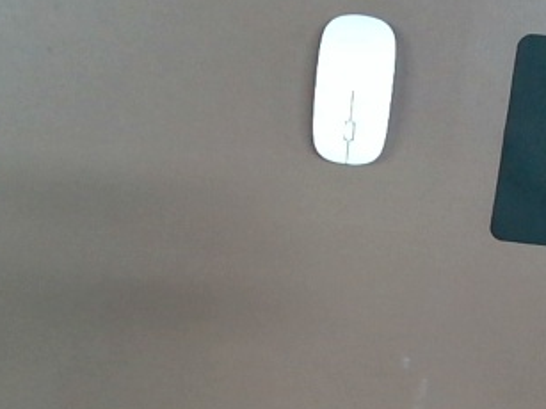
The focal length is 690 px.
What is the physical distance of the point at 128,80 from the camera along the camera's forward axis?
0.561 meters

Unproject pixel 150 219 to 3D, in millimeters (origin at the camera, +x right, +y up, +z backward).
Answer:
(-99, -13, -579)

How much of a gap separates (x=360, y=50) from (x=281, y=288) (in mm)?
203

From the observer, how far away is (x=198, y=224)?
574 mm

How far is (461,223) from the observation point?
1.783ft

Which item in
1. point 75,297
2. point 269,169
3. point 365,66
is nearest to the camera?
point 365,66

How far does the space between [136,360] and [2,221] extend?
0.522 feet

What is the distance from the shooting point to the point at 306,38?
536 mm

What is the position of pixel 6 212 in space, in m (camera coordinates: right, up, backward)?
(-0.217, -0.007, -0.594)

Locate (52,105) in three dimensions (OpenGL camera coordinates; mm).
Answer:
(-173, 78, -573)

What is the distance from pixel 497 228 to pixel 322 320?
163 millimetres

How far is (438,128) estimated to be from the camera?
1.750 feet

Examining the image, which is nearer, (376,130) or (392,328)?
(376,130)

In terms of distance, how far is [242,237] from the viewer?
0.571 metres

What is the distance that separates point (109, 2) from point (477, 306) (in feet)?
1.243

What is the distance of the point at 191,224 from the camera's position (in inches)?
22.64

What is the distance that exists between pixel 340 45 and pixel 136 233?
226mm

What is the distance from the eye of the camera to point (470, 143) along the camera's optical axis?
20.92 inches

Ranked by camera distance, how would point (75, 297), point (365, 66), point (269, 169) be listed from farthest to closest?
1. point (75, 297)
2. point (269, 169)
3. point (365, 66)

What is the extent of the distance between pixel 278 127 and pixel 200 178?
76mm

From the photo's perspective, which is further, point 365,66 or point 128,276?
point 128,276

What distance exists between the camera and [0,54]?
22.48 inches
